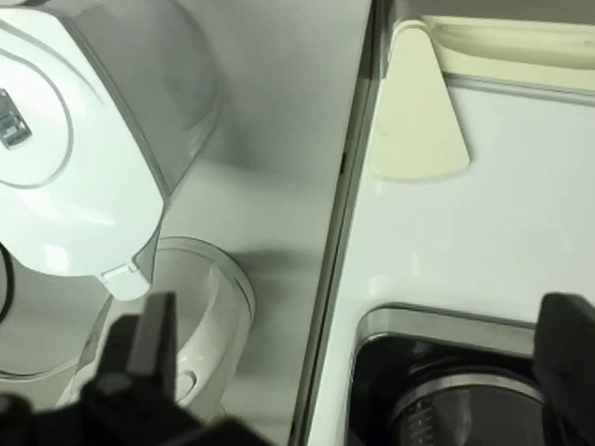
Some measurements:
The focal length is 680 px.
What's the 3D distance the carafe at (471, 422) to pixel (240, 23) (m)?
roughly 0.415m
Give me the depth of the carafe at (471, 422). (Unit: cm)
roughly 50.3cm
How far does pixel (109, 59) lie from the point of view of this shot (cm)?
roughly 43.8cm
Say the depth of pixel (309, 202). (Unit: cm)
roughly 74.1cm
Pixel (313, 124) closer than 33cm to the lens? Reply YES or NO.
NO
